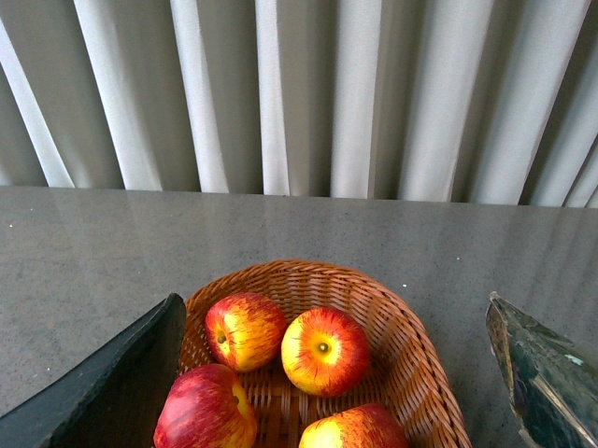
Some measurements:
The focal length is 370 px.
Left/right offset of the apple basket at (405, 380) with respect to the end effector? (Unit: cm) Right: 8.0cm
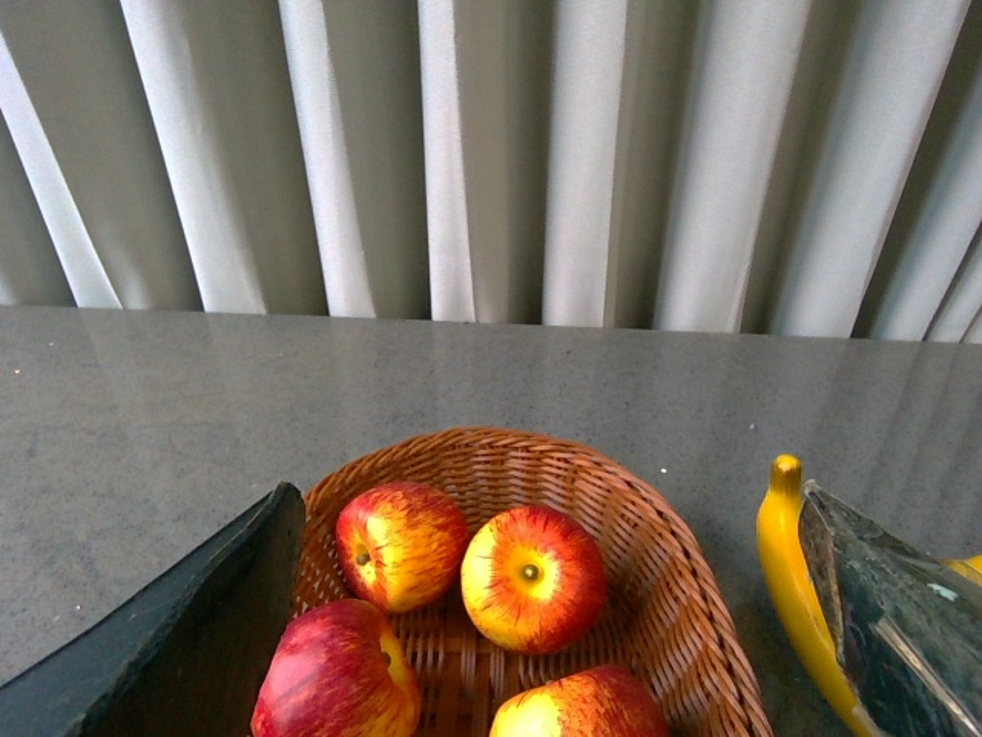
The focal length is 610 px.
Left/right offset of the apple basket at (666, 625) with respect to the end effector? (Unit: cm) Right: 8.0cm
